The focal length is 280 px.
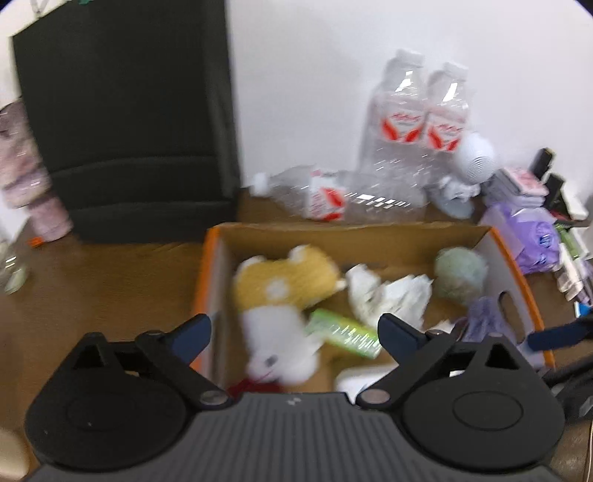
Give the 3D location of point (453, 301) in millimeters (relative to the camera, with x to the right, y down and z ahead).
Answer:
(184, 62, 279)

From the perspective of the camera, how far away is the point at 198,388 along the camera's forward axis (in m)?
0.062

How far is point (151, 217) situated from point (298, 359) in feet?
0.782

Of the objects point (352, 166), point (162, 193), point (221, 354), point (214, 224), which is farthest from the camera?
point (352, 166)

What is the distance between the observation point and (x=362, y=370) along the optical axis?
204mm

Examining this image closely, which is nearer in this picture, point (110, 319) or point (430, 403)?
point (430, 403)

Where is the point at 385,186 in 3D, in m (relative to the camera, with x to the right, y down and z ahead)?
(0.115, -0.079, 0.334)

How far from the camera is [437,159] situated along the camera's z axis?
13.24 inches

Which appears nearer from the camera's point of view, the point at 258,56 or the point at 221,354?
the point at 221,354

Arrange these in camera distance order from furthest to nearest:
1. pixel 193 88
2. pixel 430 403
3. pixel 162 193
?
pixel 162 193 > pixel 193 88 > pixel 430 403

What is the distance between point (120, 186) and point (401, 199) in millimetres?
338

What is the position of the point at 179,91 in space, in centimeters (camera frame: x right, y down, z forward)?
(-10.0, -13.6, 19.6)

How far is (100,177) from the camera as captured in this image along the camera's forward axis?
0.255 metres

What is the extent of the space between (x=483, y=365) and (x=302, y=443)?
0.059m

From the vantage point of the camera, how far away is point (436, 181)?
0.382 m

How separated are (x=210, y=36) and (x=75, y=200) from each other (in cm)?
26.3

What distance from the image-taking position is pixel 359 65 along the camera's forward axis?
0.933ft

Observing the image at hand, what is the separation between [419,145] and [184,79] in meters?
0.290

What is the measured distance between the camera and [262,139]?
1.203ft

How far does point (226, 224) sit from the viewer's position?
0.260 m

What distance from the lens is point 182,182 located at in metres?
0.272

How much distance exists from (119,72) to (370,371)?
33.9 centimetres
